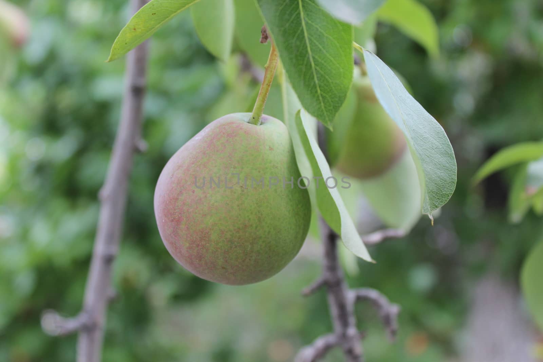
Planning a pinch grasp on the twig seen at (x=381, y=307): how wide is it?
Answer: 0.9 cm
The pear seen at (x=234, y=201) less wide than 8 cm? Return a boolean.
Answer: True
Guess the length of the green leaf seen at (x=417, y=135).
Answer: 6.4 cm
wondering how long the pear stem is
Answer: 3.5 cm
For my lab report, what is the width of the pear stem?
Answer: 0.4 cm
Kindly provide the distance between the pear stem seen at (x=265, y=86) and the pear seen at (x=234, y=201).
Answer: 5.1 cm
